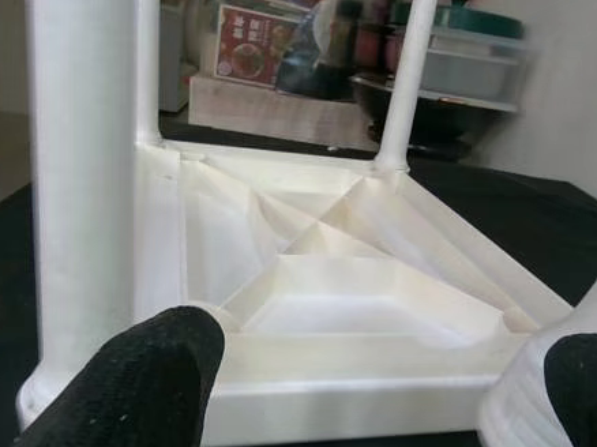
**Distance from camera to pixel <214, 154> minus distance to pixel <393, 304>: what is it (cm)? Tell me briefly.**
How much farther pixel <214, 154> is than pixel <393, 304> from the camera: 21.1cm.

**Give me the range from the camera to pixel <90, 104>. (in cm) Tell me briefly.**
From where the picture was taken, pixel <90, 104> is about 20.1cm away.

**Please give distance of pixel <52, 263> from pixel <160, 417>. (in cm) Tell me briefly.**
The actual distance between pixel <52, 263> and pixel <160, 417> is close to 16.7cm.

